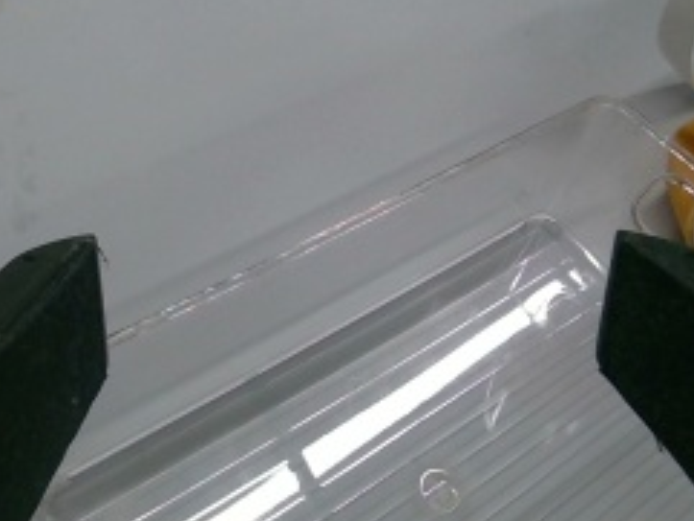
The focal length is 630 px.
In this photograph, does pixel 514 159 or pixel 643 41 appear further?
pixel 643 41

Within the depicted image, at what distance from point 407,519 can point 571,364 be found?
95mm

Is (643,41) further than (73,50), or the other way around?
(643,41)

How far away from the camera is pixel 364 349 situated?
10.30 inches

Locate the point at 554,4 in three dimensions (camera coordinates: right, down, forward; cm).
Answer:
(13.2, -16.5, 40.7)

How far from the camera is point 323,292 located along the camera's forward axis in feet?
0.903

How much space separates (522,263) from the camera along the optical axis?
29.3cm

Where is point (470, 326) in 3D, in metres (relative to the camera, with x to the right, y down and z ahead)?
(0.052, 0.028, 0.273)

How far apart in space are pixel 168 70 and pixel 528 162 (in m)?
0.203

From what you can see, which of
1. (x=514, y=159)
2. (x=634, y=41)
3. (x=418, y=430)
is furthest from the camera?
(x=634, y=41)

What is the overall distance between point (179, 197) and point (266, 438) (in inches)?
4.91

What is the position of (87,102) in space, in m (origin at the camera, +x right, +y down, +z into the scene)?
(-0.141, -0.086, 0.323)

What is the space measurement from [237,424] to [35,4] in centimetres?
29.4

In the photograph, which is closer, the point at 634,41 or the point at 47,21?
the point at 47,21

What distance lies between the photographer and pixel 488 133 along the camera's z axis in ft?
1.111

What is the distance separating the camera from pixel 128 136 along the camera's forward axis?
31.3cm

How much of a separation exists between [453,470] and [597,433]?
0.060 m

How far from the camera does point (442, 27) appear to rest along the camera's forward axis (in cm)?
38.5

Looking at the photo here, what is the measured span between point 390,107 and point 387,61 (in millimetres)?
38

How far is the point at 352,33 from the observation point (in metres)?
0.374

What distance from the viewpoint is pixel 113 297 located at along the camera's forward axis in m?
0.264

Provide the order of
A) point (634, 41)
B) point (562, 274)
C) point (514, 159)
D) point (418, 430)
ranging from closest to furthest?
point (418, 430) < point (562, 274) < point (514, 159) < point (634, 41)

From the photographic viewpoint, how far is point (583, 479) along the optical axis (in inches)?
9.55
